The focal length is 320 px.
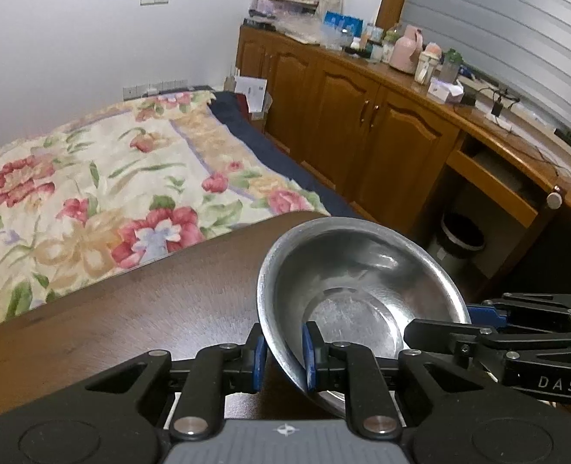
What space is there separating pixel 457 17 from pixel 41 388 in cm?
181.7

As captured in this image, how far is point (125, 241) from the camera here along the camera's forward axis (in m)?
0.602

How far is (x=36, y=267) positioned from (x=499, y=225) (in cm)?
168.6

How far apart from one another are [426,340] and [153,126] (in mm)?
1036

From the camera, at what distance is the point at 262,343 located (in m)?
0.121

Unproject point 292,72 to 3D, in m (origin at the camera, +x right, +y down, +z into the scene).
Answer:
(0.035, -0.828, 1.519)

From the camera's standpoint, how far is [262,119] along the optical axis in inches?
69.13

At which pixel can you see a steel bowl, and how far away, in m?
(354, 298), 0.198 m

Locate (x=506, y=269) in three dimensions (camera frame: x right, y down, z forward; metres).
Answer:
(0.469, 0.071, 0.559)

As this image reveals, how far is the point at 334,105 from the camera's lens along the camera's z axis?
1.367 meters

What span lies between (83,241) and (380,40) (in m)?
1.566

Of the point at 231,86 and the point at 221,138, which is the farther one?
the point at 231,86

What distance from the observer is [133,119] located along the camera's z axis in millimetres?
974

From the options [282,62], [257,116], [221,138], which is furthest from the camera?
[257,116]

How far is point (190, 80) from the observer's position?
1.824 meters

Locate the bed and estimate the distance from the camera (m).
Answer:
(70, 181), 0.700 m

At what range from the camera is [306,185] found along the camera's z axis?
2.837 ft

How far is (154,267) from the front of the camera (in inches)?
9.46

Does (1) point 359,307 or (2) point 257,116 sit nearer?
(1) point 359,307
